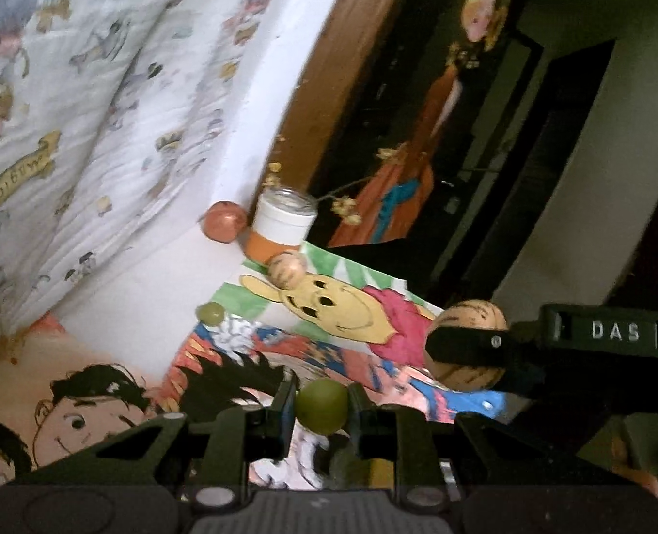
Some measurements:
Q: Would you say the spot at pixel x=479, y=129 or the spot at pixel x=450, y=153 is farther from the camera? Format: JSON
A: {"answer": "spot at pixel x=479, y=129"}
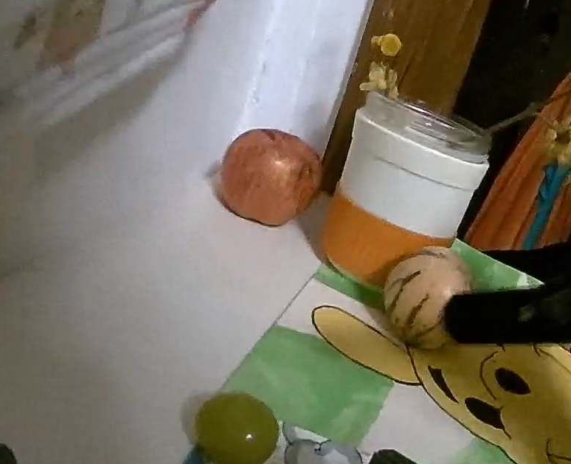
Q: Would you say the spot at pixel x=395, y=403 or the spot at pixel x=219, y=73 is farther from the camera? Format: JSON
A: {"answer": "spot at pixel x=219, y=73"}
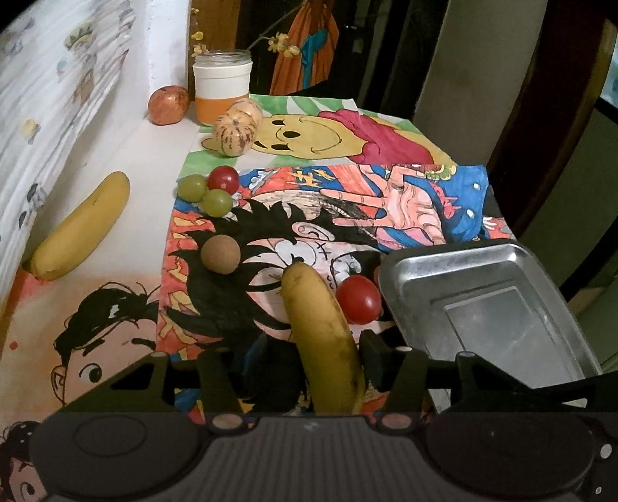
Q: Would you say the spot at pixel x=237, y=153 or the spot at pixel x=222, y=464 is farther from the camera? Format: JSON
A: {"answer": "spot at pixel x=237, y=153"}
